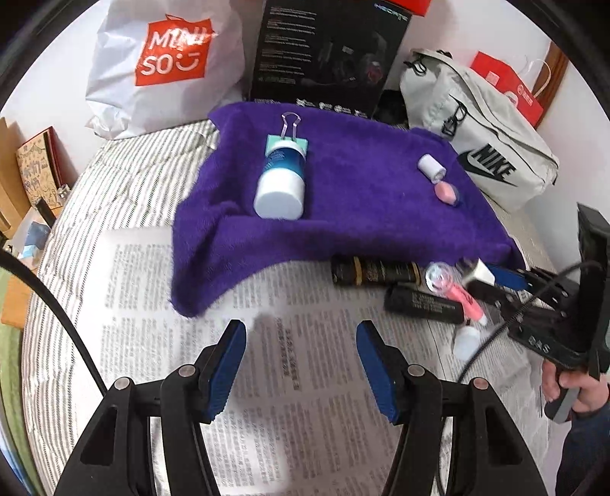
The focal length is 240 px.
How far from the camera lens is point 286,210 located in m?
0.168

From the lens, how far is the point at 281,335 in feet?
0.471

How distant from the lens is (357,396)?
5.11 inches

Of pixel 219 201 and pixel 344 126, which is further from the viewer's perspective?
pixel 344 126

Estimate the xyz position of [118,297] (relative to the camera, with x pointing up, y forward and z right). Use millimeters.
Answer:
(-23, 127, -128)

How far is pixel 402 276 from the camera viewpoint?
0.174m

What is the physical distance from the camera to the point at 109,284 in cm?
12.9

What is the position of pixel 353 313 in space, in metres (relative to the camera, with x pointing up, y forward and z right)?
(-0.034, 0.161, 0.037)

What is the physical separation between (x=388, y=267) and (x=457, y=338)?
88 mm

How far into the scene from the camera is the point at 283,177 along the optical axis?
6.40 inches

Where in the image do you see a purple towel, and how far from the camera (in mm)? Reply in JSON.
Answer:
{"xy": [362, 206], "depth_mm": 213}

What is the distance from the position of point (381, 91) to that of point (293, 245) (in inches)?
13.12

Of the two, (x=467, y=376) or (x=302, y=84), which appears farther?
(x=302, y=84)

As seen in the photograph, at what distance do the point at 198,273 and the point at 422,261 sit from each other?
0.176 meters

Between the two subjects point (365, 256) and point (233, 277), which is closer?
point (233, 277)

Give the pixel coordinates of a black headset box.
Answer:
(328,53)

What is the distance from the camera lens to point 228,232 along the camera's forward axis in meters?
0.133

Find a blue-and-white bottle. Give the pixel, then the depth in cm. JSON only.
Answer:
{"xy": [281, 183], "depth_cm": 15.9}

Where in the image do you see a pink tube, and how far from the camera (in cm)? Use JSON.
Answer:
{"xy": [467, 301], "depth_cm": 17.4}

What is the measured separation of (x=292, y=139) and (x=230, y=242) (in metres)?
0.149

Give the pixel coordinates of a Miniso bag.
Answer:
(168,65)

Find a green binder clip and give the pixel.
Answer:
(288, 135)

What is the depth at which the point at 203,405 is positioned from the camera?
0.061 metres
